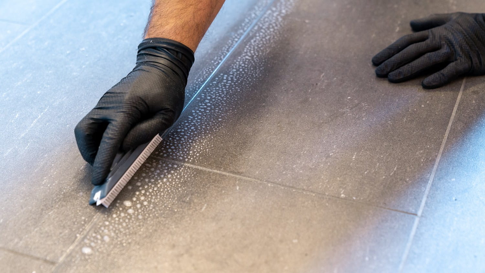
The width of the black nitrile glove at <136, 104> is 9 centimeters.
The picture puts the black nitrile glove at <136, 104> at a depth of 79 centimeters.
